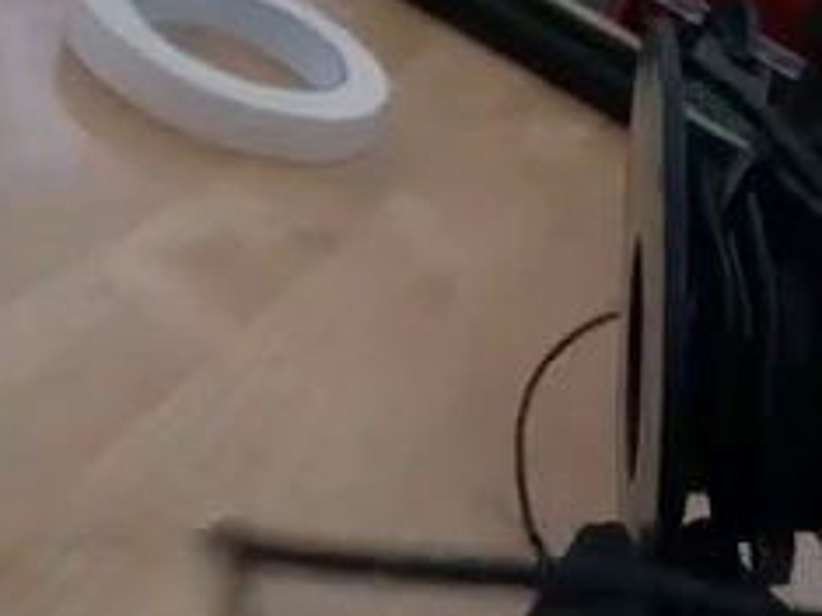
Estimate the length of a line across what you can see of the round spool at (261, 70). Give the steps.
True size ≈ 10.5 cm
Edges: (76, 9), (381, 111)
Size in pixels = sqrt((381 - 76)^2 + (111 - 9)^2) = 322 px
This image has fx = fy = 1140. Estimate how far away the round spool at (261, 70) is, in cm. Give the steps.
Depth = focal length * true size / size in pixels = 1140 * 10.5 / 322 = 37.2 cm
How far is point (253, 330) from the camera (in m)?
0.309
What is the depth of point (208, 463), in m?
0.261
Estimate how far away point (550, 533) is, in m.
0.300
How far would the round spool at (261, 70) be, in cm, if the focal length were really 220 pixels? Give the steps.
Depth = focal length * true size / size in pixels = 220 * 10.5 / 322 = 7.2 cm
